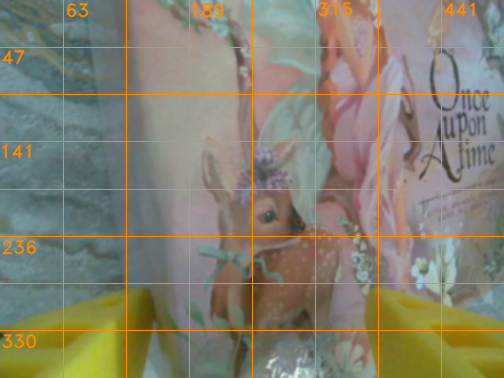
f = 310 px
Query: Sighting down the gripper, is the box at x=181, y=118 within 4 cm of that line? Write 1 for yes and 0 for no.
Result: 0
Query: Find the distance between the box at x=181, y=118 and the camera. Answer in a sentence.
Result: The box at x=181, y=118 sits about 7.2 cm away.
